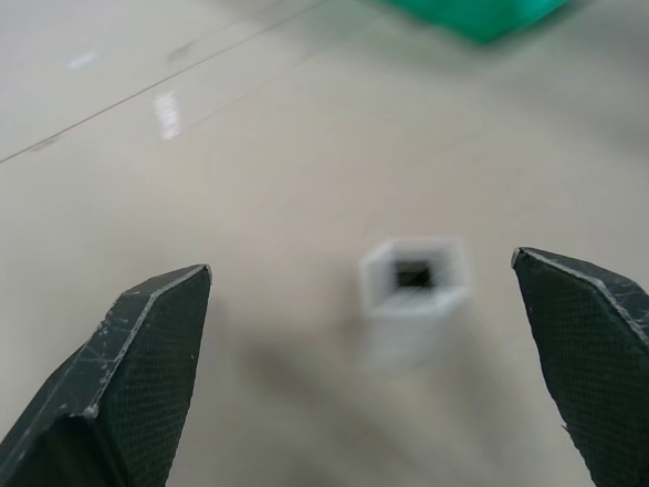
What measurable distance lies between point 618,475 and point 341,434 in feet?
0.187

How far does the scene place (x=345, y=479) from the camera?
0.319ft

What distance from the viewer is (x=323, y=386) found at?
10.9 cm

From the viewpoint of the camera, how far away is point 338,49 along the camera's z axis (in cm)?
22.4

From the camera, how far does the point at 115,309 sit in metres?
0.069

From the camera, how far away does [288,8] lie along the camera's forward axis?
0.252 metres

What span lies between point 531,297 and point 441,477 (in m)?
0.045

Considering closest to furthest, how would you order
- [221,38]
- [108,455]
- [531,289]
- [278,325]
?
[108,455], [531,289], [278,325], [221,38]

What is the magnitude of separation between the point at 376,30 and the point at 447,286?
176 millimetres

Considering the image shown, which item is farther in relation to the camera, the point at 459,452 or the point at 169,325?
the point at 459,452

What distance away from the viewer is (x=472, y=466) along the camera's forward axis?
3.79 inches

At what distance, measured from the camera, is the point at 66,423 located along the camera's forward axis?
0.178 ft

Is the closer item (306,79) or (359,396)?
(359,396)

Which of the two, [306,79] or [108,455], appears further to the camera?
[306,79]

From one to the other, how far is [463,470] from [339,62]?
0.187 meters

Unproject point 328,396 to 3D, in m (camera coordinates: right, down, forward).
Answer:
(0.001, 0.038, 0.108)

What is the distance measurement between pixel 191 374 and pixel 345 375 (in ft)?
0.134

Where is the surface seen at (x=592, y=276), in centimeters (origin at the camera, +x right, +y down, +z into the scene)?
(4.6, 0.6, 7.4)

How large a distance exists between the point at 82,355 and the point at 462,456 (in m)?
0.082

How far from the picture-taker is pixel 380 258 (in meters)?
0.113

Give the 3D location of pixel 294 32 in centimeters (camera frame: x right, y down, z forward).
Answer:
(-1.6, -11.4, 23.5)

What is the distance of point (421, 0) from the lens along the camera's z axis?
0.763 ft

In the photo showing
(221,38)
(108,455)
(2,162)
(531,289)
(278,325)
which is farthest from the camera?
(221,38)
